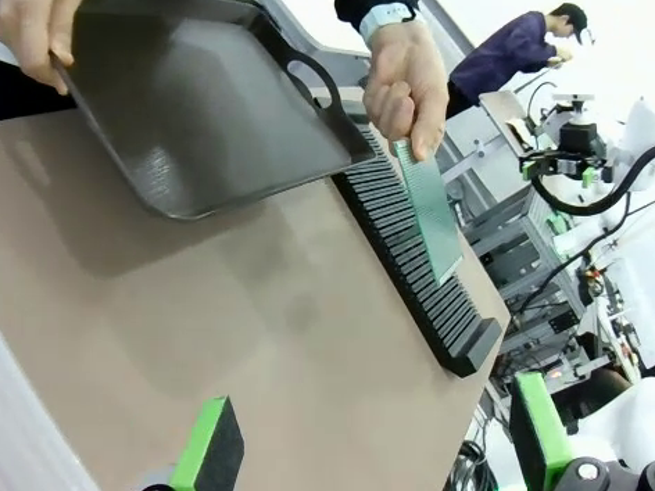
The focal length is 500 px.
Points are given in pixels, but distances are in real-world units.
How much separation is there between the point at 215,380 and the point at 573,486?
482mm

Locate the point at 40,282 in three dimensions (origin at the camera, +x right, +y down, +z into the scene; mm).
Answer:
(-254, 31, 398)

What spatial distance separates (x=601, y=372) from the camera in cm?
277.3

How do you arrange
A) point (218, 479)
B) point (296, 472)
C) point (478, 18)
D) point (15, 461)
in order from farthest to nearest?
point (478, 18) > point (296, 472) > point (15, 461) > point (218, 479)

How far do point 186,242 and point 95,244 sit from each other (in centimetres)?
15.0

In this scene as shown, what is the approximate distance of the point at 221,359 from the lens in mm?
556

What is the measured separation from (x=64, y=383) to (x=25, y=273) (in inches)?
4.06

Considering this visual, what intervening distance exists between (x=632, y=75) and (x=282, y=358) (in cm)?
443.5

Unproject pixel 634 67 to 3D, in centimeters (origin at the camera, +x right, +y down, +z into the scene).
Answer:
(271.3, -158.6, 368.6)

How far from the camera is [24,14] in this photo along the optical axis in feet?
1.073

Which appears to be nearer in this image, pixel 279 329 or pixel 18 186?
pixel 18 186

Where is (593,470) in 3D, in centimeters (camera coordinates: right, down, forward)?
(6.0, 5.0, 9.5)

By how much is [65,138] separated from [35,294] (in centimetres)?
20.6

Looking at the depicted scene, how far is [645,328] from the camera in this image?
8.065 feet

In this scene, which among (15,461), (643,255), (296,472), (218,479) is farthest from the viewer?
(643,255)

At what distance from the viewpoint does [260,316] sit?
66.5cm

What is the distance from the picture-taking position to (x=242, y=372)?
1.882 ft

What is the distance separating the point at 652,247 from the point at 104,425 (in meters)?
3.175

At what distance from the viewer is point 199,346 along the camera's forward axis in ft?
1.772

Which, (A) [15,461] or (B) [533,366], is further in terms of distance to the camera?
(B) [533,366]

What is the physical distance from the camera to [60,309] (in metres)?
0.403

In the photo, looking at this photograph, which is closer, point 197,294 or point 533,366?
point 197,294

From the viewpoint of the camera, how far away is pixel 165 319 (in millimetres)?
515
